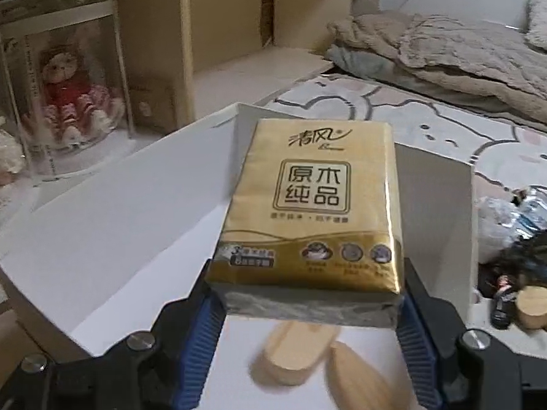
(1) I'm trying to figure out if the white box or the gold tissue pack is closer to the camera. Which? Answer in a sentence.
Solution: Of the white box and the gold tissue pack, the shallower in depth is the gold tissue pack.
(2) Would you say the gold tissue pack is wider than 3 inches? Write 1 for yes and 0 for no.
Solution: 0
